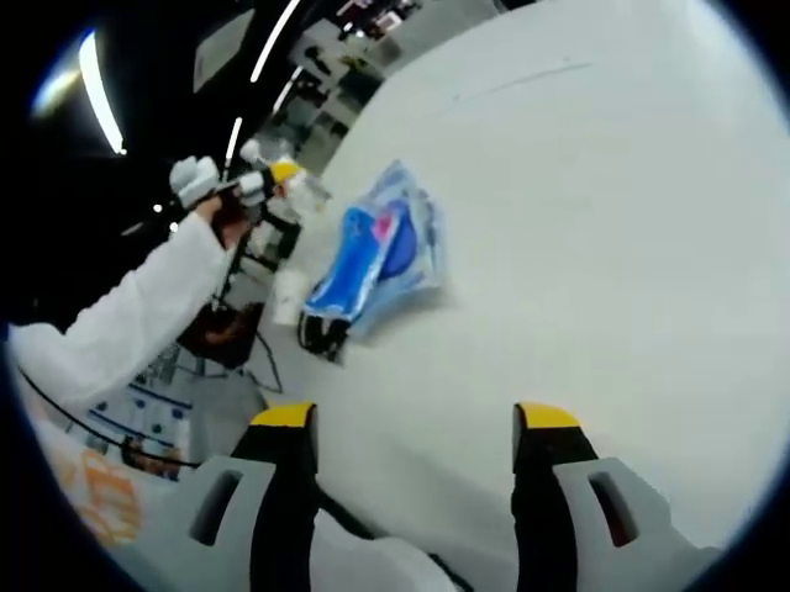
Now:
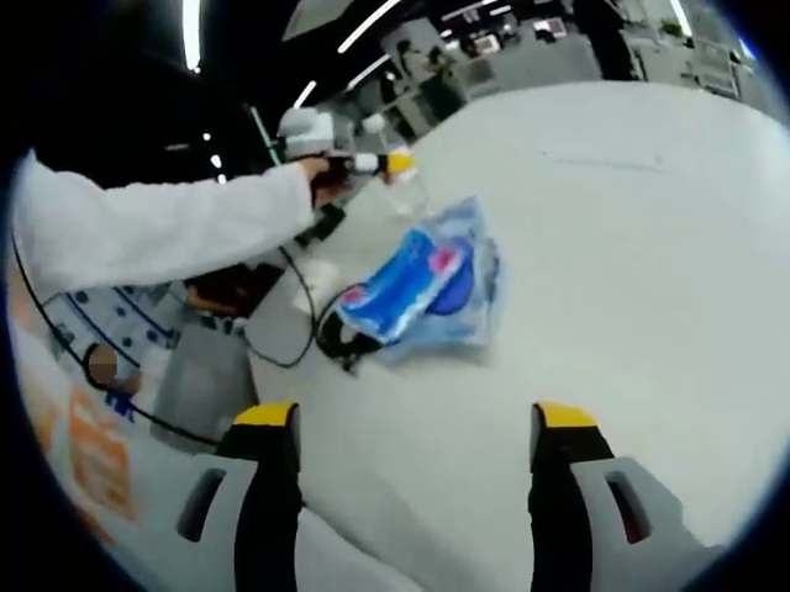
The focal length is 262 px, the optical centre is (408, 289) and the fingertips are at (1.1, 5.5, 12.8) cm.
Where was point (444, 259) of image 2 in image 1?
[384, 226]
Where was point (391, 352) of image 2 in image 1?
[360, 325]
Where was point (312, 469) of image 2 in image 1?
[327, 467]
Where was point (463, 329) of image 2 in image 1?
[414, 279]
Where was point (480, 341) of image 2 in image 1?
[431, 283]
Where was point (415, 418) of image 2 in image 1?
[398, 380]
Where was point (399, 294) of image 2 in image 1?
[352, 272]
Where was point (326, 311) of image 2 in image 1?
[302, 315]
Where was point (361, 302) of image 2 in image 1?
[320, 292]
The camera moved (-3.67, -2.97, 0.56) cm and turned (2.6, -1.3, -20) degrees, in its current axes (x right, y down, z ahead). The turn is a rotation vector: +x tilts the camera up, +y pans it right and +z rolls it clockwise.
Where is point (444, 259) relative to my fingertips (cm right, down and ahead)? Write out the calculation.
In image 1: (384, 226)
Lens distortion: small
Corrected for the turn = (384, 226) rotated by (-2.6, 1.3, 20) degrees = (411, 235)
Disparity in x = 411 - 444 = -33 px
Pixels from centre = 411 - 408 = 3 px
Depth = (focal length * move right - pixels from centre * move ahead) / disparity = (262 * (-3.67) - 3 * 0.56) / (-33) = (-961.54 - 1.68) / (-33) = -963.22 / (-33) = 29.2 cm
Right of the camera = (x - centre x) * depth / focal length = (444 - 408) * 29.2 / 262 = 4.0 cm
Down from the camera = (y - centre y) * depth / focal length = (259 - 289) * 29.2 / 262 = -3.3 cm
From the fingertips = (right, down, depth) - fingertips = (4.0, -3.3, 29.2) - (1.1, 5.5, 12.8) = (2.9, -8.8, 16.4) cm
If I closed now, would that point be between the fingertips? no
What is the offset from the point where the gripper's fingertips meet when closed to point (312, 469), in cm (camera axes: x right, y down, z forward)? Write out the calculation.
In image 1: (327, 467)
Lens distortion: too large to triangulate
Estimated depth ~ 21.6 cm
Right of the camera ~ -10.2 cm
Down from the camera ~ 19.1 cm
From the fingertips = (right, down, depth) - fingertips = (-10.2, 19.1, 21.6) - (1.1, 5.5, 12.8) = (-11.3, 13.6, 8.8) cm
If I closed now, would that point be between the fingertips? no
